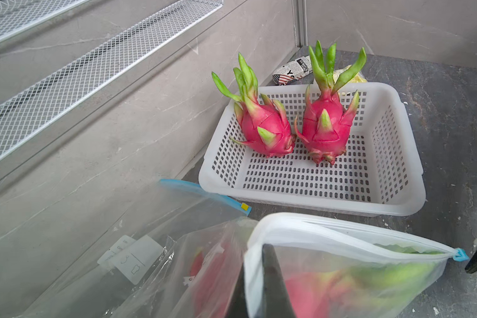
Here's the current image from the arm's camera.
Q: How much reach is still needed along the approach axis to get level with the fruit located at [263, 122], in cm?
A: 33.3 centimeters
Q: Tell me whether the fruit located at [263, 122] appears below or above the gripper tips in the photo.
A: above
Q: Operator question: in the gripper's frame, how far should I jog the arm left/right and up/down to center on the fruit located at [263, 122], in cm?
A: 0.8 centimeters right / 7.2 centimeters down
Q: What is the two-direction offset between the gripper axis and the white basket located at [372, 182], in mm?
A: 215 millimeters right / 160 millimeters down
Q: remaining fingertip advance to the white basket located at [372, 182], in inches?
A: 10.4 inches
